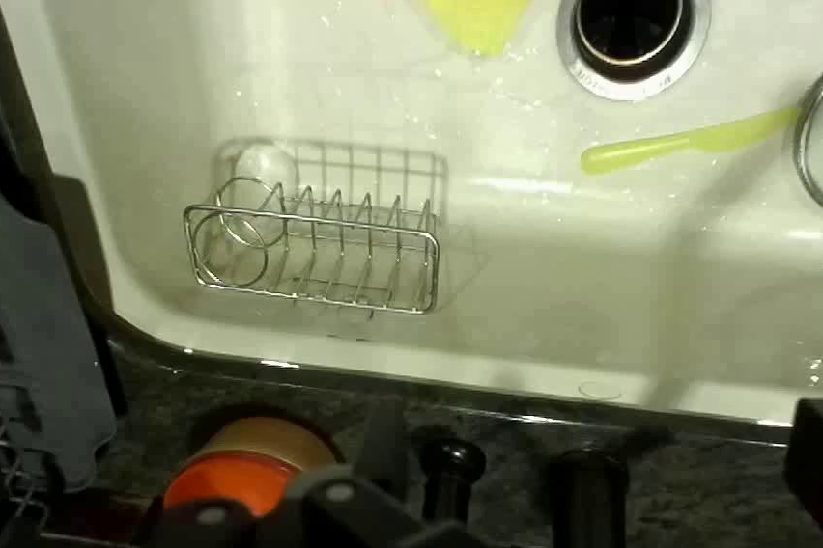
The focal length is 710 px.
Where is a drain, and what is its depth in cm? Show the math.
Position in the image: (631, 40)
Edge pixels: (560, 50), (699, 50)
Size in pixels = 699 - 560 = 139 px
Real size ≈ 10.3 cm
Depth = focal length * real size / size in pixels = 710 * 10.3 / 139 = 52.6 cm
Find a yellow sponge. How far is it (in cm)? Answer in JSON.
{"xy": [480, 32], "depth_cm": 54.5}
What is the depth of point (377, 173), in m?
0.62
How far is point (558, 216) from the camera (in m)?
0.62
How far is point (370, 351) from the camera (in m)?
0.52
